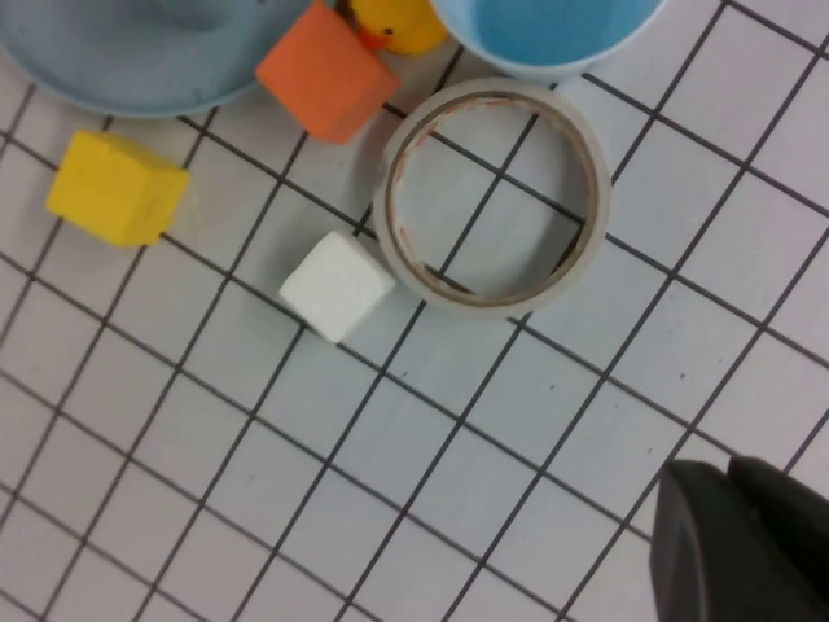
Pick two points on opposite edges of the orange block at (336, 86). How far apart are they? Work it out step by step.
Physical size ~ 4.5 cm
Edges: (285, 35), (369, 119)
Size in the image = sqrt((369 - 285)**2 + (119 - 35)**2) = 119 px
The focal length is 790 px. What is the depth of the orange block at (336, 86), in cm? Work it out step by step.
Distance = focal length * physical size / size in the image = 790 * 4.5 / 119 = 29.9 cm
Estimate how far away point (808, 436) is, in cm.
31.5
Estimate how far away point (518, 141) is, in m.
0.324
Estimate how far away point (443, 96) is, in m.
0.322
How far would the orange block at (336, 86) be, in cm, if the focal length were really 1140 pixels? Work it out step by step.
Distance = focal length * physical size / size in the image = 1140 * 4.5 / 119 = 43.1 cm
